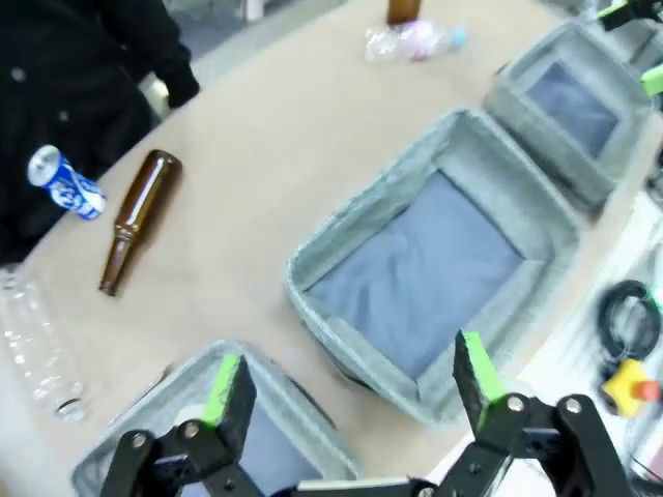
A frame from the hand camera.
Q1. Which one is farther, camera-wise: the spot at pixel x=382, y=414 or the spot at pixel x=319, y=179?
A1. The more distant is the spot at pixel x=319, y=179.

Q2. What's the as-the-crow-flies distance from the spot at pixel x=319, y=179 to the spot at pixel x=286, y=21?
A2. Roughly 1710 mm.

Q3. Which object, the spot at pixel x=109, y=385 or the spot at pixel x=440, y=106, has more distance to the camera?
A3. The spot at pixel x=440, y=106 is more distant.

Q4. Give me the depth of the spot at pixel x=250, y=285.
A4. Maybe 438 mm.

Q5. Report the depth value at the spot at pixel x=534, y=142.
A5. Its depth is about 443 mm.

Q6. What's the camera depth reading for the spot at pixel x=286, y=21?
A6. 1725 mm or so.

